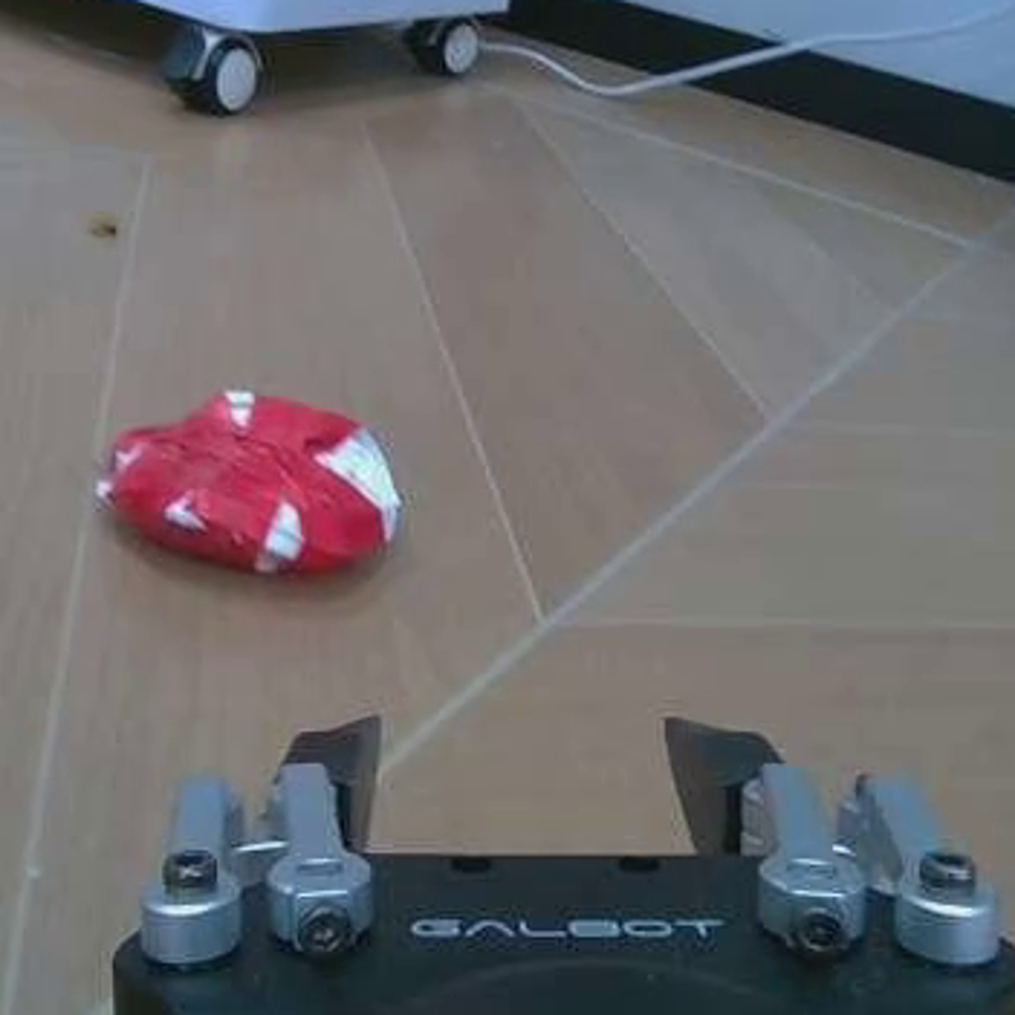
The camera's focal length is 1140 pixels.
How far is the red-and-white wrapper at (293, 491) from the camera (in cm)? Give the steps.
Real size ≈ 9.1 cm
Edges: (114, 444), (396, 518)
Size in the image = √((396 − 114)² + (518 − 444)²) = 292 px
Distance from the camera = focal length × real size ÷ size in the image = 1140 × 9.1 ÷ 292 = 35.5 cm
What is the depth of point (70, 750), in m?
0.282
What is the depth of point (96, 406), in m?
0.423
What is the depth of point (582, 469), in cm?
44.1
